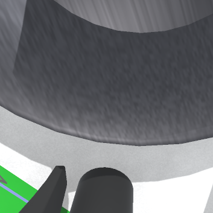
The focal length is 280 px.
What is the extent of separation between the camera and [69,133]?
11.3 centimetres

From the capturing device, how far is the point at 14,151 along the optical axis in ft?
0.484

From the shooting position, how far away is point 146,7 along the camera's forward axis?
0.361ft

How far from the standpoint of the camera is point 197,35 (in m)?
0.110

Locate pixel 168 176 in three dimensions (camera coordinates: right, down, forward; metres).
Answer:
(0.032, 0.037, 0.144)

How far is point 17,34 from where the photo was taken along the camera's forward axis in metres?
0.112

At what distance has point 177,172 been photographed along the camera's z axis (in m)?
0.143

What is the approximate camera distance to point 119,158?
143 millimetres

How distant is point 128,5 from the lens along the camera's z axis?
11.0cm

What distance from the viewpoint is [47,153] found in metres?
0.146
